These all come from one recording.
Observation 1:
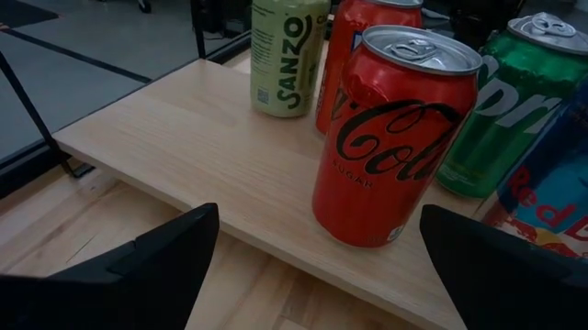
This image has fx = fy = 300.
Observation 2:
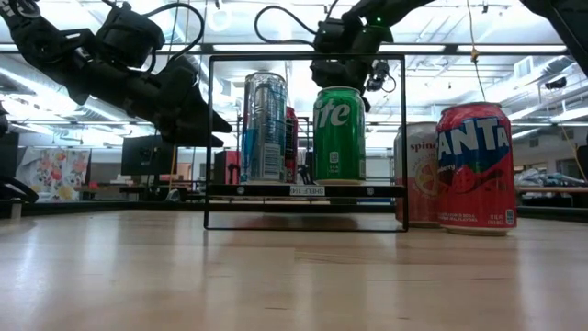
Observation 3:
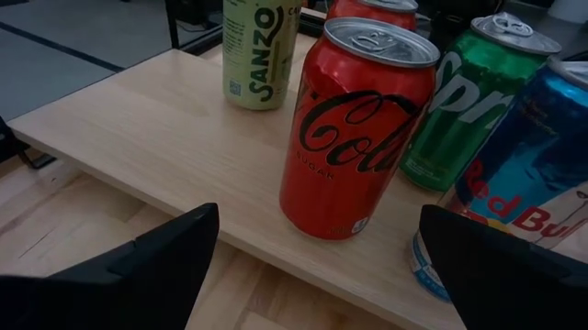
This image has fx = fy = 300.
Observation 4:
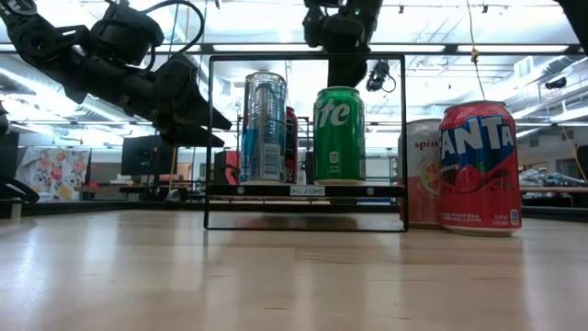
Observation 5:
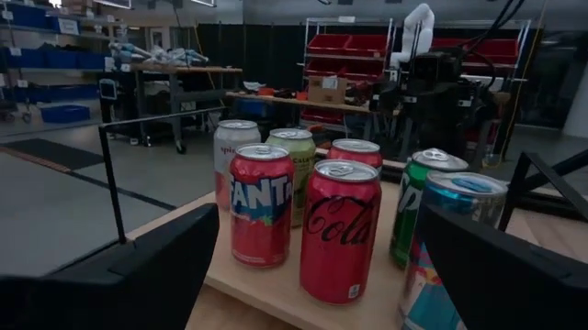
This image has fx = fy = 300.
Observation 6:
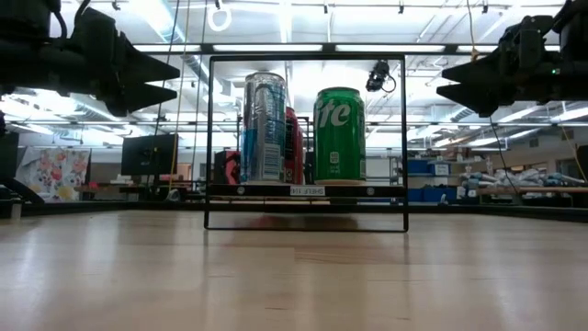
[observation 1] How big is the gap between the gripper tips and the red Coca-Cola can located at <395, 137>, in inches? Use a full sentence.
The gap from the gripper tips to the red Coca-Cola can located at <395, 137> is around 2.1 in.
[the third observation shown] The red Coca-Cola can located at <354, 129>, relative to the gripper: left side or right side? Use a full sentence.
In the photo, the red Coca-Cola can located at <354, 129> is found to the right of the gripper.
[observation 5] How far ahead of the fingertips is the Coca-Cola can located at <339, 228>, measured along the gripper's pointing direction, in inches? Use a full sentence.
Depth-wise, along the approach, the Coca-Cola can located at <339, 228> lies in front of the fingers by 4.4 in.
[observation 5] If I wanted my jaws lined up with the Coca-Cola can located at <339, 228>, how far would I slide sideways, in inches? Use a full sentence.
The TCP must translate sideways to align with the Coca-Cola can located at <339, 228>, by 0.9 in to the right.
